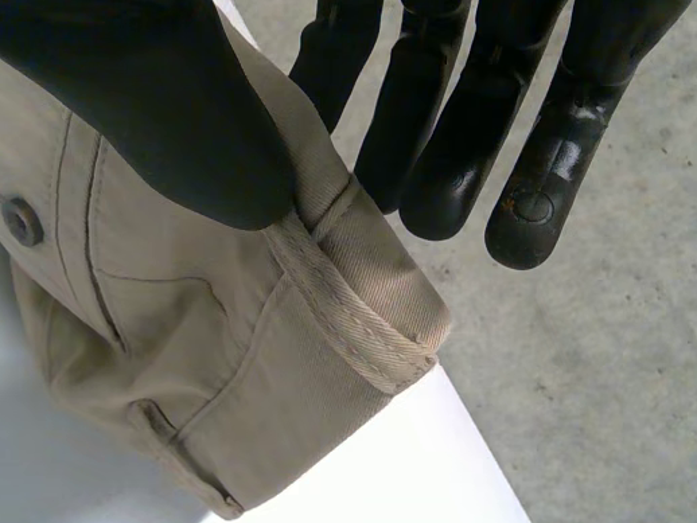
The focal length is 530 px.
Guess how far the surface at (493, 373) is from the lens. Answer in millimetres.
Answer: Its depth is about 740 millimetres.
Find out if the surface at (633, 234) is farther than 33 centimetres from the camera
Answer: yes
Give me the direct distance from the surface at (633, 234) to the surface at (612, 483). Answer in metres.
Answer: Straight line: 0.326 metres.
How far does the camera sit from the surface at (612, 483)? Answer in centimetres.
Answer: Looks like 68.6 centimetres.
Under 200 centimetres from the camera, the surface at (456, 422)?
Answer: yes
